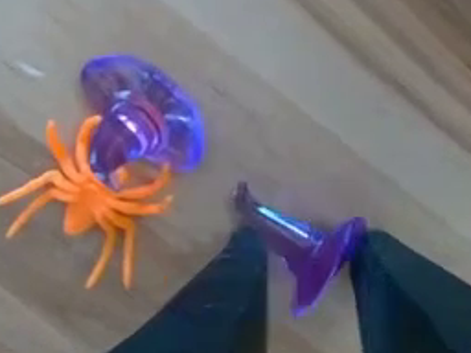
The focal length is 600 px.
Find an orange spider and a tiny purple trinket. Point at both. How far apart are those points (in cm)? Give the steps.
Orange spider: at (102, 206), depth ≈ 11.3 cm
Tiny purple trinket: at (151, 116), depth ≈ 10.2 cm
Offset across the image ≈ 2.0 cm
Depth offset = 11.3 − 10.2 = 1.1 cm
Straight-line distance = √(offset across the image² + depth offset²) = √(2.0² + 1.1²) = 2.3 cm
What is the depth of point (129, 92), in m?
0.101
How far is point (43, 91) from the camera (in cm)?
10.4
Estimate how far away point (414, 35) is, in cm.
9.1
